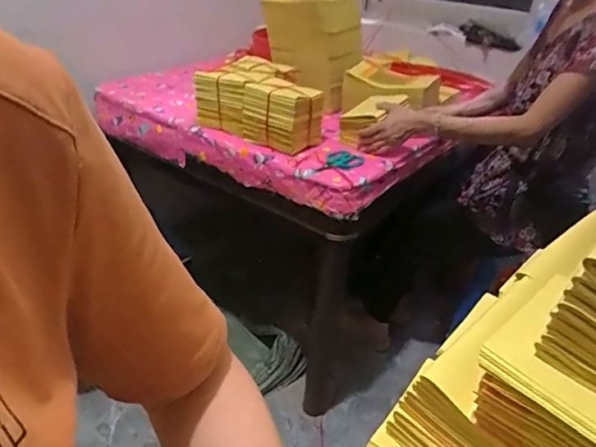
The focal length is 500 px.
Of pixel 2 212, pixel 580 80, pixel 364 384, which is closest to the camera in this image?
pixel 2 212

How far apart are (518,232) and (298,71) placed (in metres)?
0.744

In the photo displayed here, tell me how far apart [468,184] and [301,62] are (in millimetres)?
664

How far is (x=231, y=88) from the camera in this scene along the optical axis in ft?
4.177

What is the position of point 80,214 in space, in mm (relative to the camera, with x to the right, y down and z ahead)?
(-91, -4, 210)

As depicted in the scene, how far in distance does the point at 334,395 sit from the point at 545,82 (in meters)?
1.303

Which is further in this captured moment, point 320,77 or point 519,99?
point 320,77

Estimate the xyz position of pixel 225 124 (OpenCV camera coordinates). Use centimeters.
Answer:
(-19.3, -26.2, 133.3)

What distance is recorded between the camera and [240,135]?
130.8cm

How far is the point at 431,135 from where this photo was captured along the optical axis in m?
1.264

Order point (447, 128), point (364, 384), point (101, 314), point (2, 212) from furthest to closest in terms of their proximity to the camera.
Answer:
point (364, 384) > point (447, 128) > point (101, 314) > point (2, 212)

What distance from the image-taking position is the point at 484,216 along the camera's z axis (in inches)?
56.19

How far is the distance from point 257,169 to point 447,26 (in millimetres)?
1122

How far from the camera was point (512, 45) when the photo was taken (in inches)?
65.36

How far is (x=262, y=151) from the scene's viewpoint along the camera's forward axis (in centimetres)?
122.7

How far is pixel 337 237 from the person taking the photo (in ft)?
3.842

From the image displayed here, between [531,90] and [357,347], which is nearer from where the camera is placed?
[531,90]

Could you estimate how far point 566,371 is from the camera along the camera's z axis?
0.289 metres

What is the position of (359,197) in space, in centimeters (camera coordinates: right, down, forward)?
(13.8, -5.9, 113.8)

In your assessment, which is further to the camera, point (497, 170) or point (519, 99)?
point (497, 170)

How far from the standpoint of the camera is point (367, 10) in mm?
2041

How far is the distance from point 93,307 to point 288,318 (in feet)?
6.009

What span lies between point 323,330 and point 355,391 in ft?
0.886
